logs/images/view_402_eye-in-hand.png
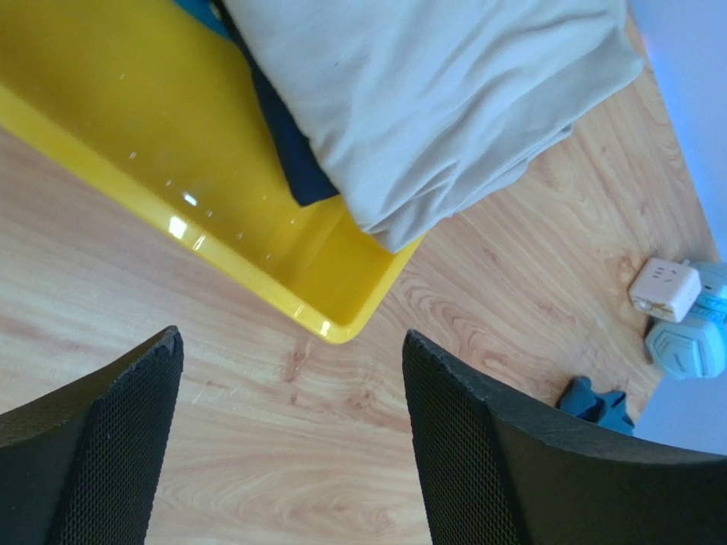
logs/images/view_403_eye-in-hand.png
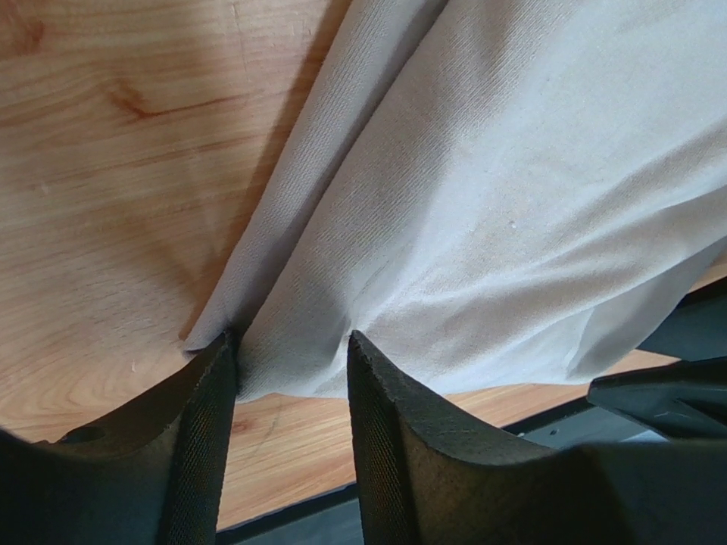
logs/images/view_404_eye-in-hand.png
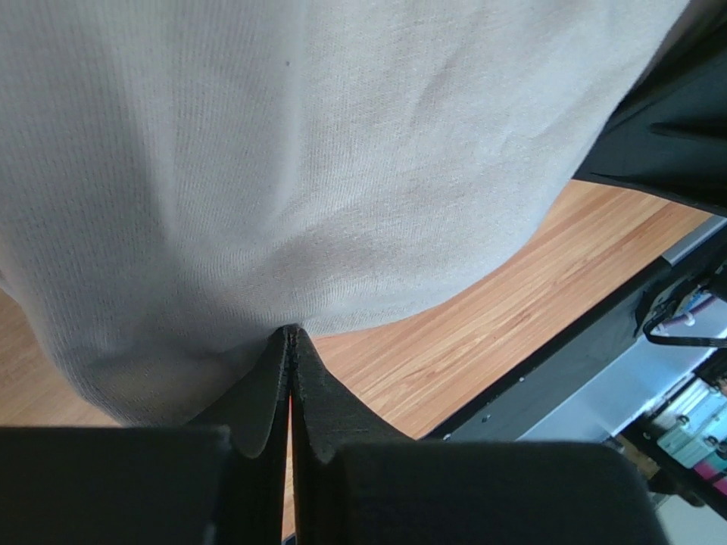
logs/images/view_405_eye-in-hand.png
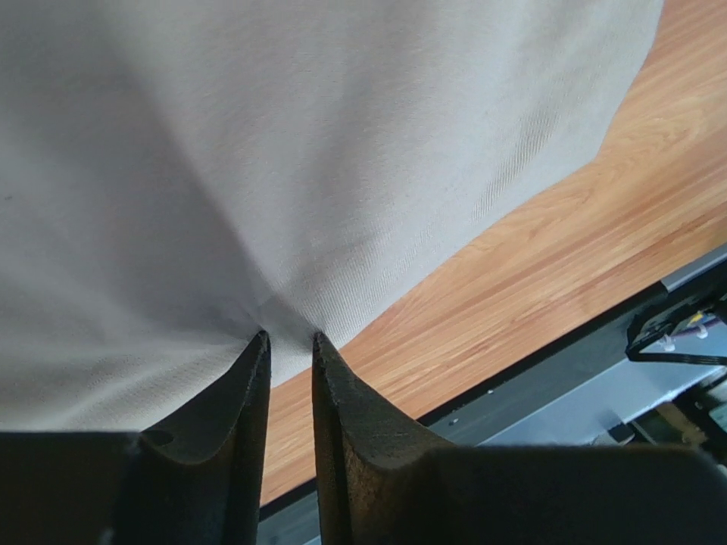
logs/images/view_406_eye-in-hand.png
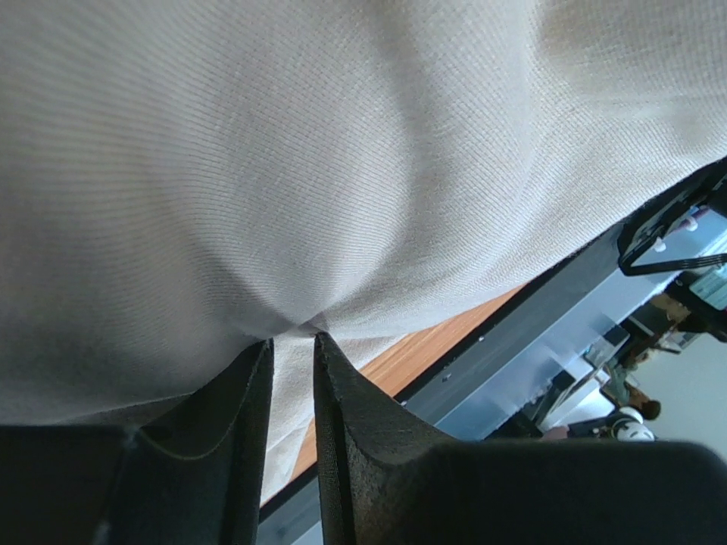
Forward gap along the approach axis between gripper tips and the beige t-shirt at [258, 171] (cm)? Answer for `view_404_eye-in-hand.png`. 1.3 cm
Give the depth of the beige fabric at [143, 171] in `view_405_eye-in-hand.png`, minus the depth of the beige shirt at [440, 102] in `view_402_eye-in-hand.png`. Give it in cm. -11.2 cm
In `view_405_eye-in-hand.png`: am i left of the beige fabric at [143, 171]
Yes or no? No
